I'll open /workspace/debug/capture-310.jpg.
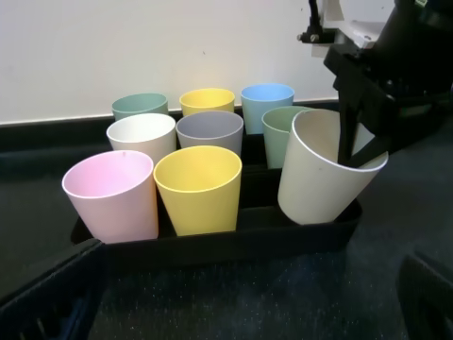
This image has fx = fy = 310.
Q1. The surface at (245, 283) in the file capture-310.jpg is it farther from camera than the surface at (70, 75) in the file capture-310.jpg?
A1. No

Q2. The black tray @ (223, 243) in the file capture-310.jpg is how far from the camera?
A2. Roughly 264 mm

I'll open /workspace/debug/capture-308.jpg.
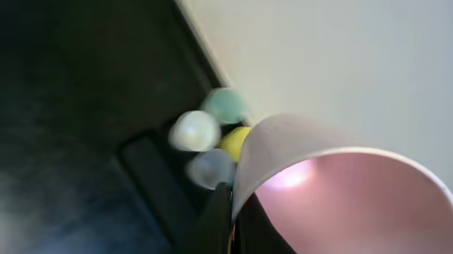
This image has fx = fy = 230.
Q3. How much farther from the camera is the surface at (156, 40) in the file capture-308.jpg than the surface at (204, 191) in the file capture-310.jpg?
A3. 258 mm

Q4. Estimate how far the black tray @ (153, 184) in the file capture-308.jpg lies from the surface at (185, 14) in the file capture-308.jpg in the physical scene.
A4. Roughly 388 mm

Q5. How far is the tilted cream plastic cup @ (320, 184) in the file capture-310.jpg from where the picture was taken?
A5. Roughly 240 mm

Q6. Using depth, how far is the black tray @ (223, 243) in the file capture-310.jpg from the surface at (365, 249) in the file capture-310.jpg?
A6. Roughly 136 mm

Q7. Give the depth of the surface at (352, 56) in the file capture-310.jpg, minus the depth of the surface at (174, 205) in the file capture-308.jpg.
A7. -237 mm

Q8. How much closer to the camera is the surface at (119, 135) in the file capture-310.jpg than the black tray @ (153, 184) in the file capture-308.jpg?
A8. 80 mm

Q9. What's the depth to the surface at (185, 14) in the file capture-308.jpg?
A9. Roughly 530 mm

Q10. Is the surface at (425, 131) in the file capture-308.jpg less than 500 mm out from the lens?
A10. Yes

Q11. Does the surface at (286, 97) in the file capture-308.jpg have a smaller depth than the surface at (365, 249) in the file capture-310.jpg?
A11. No

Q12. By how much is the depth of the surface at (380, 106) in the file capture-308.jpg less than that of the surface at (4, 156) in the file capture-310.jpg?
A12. 181 mm

